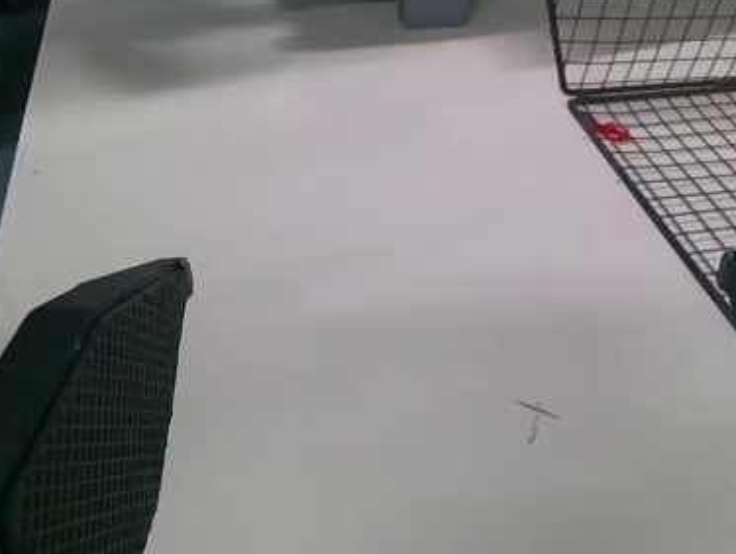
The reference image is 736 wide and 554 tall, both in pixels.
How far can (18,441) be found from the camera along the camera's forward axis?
0.202 ft

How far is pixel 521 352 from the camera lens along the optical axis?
27.7cm

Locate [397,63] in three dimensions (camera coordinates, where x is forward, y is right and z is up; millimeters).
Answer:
(435, 17, 121)

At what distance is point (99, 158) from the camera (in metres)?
0.361

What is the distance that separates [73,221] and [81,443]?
0.914 feet

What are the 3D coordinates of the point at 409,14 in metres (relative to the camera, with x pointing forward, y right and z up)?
(0.462, 0.025, 0.159)

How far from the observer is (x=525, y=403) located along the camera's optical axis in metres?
0.260

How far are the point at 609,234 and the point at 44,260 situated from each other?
0.761 ft

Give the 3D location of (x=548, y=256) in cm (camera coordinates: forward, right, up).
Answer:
(31.7, 7.4, 0.9)

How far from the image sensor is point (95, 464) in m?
0.072

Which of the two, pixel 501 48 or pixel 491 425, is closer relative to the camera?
pixel 491 425

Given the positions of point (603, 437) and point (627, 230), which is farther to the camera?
point (627, 230)

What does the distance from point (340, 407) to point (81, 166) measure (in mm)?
183

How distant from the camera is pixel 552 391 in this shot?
0.264 m

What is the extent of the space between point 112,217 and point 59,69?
140 millimetres

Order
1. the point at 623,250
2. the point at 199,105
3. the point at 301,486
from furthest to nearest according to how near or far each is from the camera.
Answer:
the point at 199,105, the point at 623,250, the point at 301,486

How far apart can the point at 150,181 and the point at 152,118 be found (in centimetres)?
5.4

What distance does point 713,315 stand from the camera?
29.4 cm

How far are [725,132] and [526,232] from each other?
146 millimetres

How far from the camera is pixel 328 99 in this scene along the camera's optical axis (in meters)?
0.405

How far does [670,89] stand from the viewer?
42.4cm

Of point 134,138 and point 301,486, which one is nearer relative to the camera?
point 301,486

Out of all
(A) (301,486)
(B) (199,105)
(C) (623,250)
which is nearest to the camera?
(A) (301,486)
